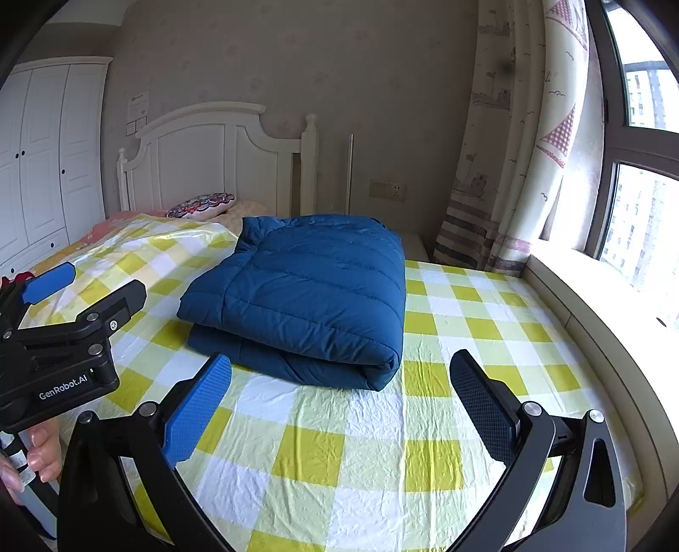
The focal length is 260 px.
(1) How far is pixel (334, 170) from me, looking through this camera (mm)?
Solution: 1153 mm
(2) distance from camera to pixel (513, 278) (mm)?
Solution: 529 mm
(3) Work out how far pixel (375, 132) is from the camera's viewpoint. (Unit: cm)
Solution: 105.0 cm
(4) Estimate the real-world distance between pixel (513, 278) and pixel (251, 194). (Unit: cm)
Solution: 118.3 cm
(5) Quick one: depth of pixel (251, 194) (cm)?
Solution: 121.5 cm
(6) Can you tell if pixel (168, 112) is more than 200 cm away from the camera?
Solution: no
